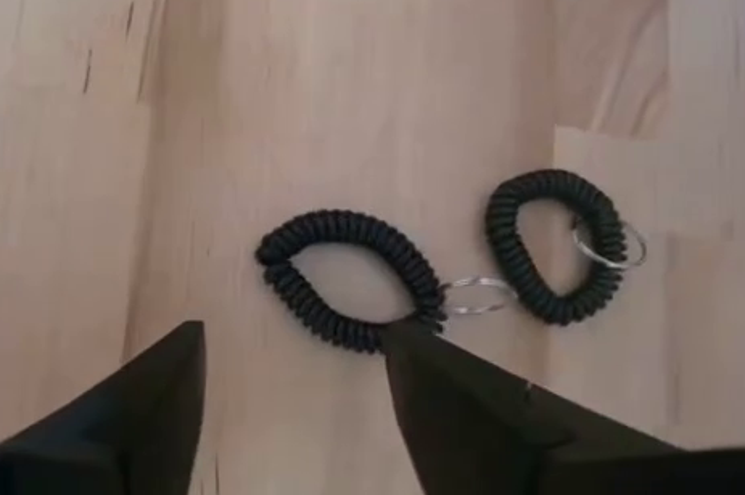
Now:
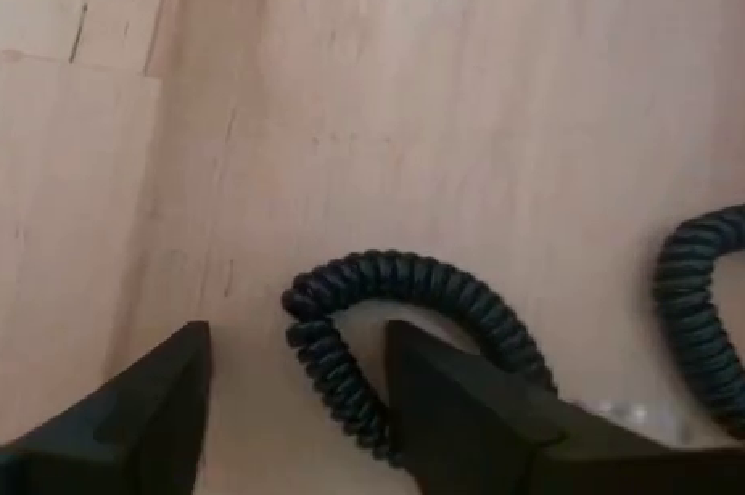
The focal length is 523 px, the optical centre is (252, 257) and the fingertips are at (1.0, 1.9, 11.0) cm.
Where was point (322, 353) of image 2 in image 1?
[288, 285]
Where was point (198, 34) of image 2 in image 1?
[174, 72]
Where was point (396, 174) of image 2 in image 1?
[320, 160]
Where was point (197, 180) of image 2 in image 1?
[182, 175]
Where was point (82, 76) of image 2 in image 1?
[92, 104]
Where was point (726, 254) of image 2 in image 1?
[525, 202]
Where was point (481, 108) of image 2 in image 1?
[371, 113]
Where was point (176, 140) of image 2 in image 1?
[164, 148]
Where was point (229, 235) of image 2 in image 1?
[207, 210]
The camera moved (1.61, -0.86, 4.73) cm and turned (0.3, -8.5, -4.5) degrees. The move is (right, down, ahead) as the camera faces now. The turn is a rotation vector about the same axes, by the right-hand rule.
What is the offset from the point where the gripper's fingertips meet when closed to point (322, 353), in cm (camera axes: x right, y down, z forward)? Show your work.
Same point in image 1: (288, 285)
Lens distortion: small
Corrected for the turn = (288, 285) rotated by (-0.3, 8.5, 4.5) degrees = (365, 294)
Shift in y = 294 - 353 = -59 px
Pixels from centre = 294 - 257 = 37 px
Depth = (focal length × move down - pixels from centre × move ahead) / shift = (523 × (-0.86) - 37 × 4.73) / (-59) = (-449.78 - 175.01) / (-59) = -624.79 / (-59) = 10.6 cm
Right of the camera = (x - centre x) × depth / focal length = (322 - 252) × 10.6 / 523 = 1.4 cm
Down from the camera = (y - centre y) × depth / focal length = (353 - 257) × 10.6 / 523 = 1.9 cm
Offset = (right, down, depth) - fingertips = (1.4, 1.9, 10.6) - (1.0, 1.9, 11.0) = (0.4, 0.0, -0.4) cm
Between the fingers? yes
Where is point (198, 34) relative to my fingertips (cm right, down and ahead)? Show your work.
Same point in image 1: (174, 72)
Lens distortion: small
Corrected for the turn = (174, 72) rotated by (-0.3, 8.5, 4.5) degrees = (267, 74)
Shift in x = 267 - 198 = 69 px
Pixels from centre = 267 - 252 = 15 px
Depth = (focal length × move right - pixels from centre × move ahead) / shift = (523 × 1.61 - 15 × 4.73) / 69 = (842.03 - 70.95) / 69 = 771.08 / 69 = 11.2 cm
Right of the camera = (x - centre x) × depth / focal length = (198 - 252) × 11.2 / 523 = -1.2 cm
Down from the camera = (y - centre y) × depth / focal length = (34 - 257) × 11.2 / 523 = -4.8 cm
Offset = (right, down, depth) - fingertips = (-1.2, -4.8, 11.2) - (1.0, 1.9, 11.0) = (-2.2, -6.7, 0.2) cm
Between the fingers? no
